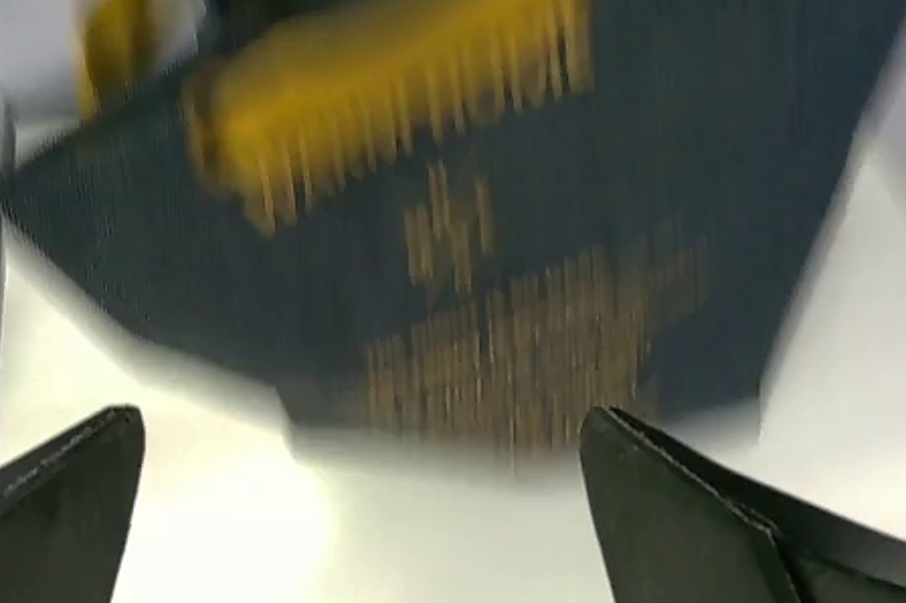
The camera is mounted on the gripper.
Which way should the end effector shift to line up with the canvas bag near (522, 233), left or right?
Right, that's it.
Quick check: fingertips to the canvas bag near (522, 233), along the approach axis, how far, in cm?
15.3 centimeters along the approach axis.
